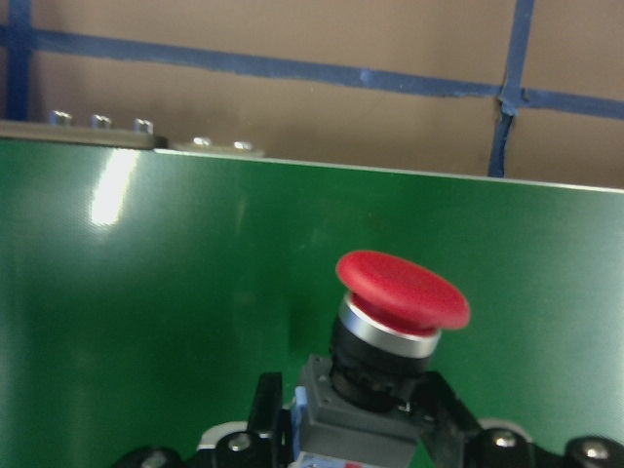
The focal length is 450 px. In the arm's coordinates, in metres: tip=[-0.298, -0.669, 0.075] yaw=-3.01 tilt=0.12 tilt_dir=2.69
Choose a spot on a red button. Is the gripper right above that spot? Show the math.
Red button: at (404, 296)
Where the gripper would land: (349, 397)
Offset right in the picture ≈ 0.015 m
Offset up in the picture ≈ 0.041 m
Picture right, in the arm's axes = (cos(yaw), sin(yaw)) = (cos(-3.01), sin(-3.01)) = (-0.991, -0.131)
Picture up, in the arm's axes = (-sin(yaw), cos(yaw)) = (0.131, -0.991)
Move = offset right × picture right + offset up × picture up = 0.015 × (-0.991, -0.131) + 0.041 × (0.131, -0.991) = (-0.009, -0.043) m
Goal = tip + move = (-0.298, -0.669) + (-0.009, -0.043) = (-0.307, -0.712) m
Distance to move = √((-0.009)² + (-0.043)²) = 0.044 m
Lined up (within 0.02 m)? 0.044 ≥ 0.02, so no
